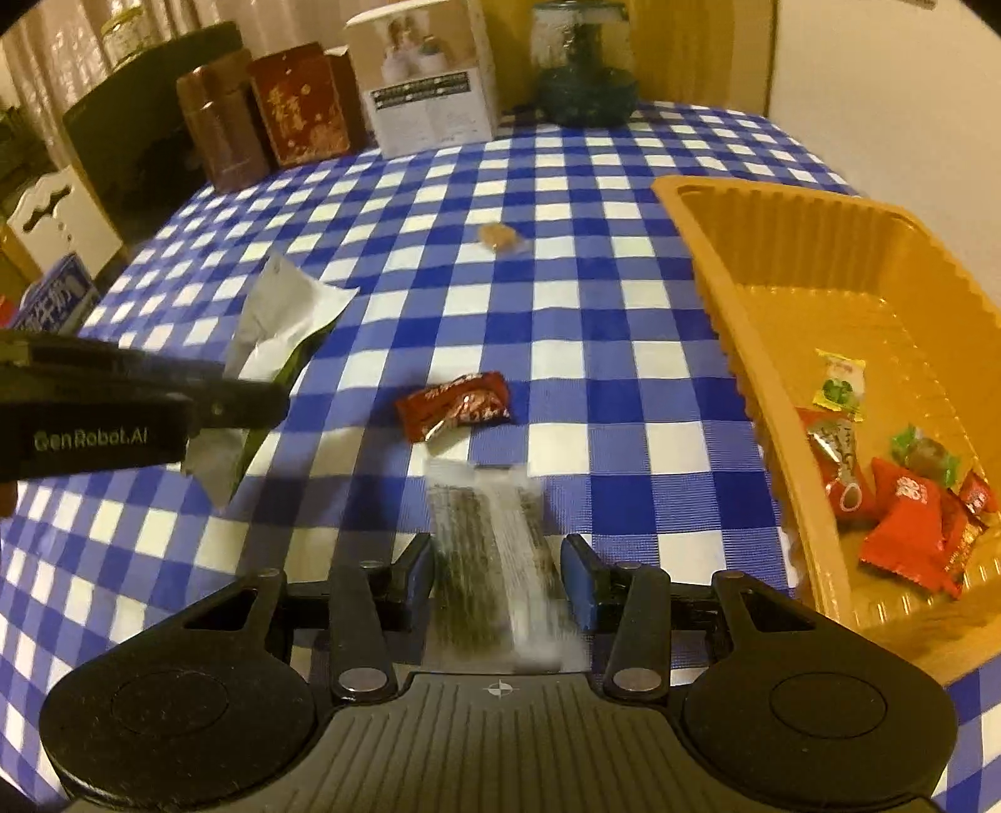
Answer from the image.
[request] The orange plastic tray at (739,301) is the destination. Which way should the red candy packet be pushed: left or right?
[reply] right
[request] On the image's horizontal axis, does the orange plastic tray at (739,301) fall left or right of the small brown wrapped candy?
[reply] right
[request] If the small brown wrapped candy were pushed to the orange plastic tray at (739,301), would it move closer to the viewer or farther from the viewer?
[reply] closer
[request] To be placed on the red candy packet, does the small brown wrapped candy have to go down or up in the frame?
[reply] down
